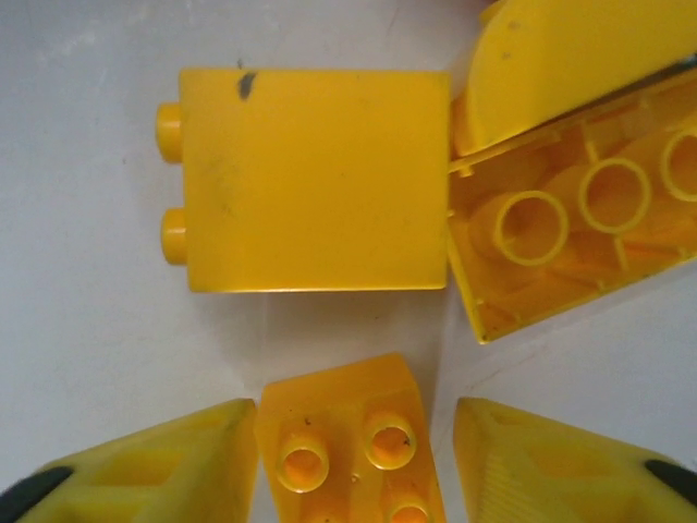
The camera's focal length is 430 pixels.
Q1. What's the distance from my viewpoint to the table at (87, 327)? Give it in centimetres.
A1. Somewhere near 9.3 centimetres.

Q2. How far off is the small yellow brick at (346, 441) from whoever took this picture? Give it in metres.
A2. Depth: 0.080 metres.

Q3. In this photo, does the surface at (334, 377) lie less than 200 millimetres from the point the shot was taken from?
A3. Yes.

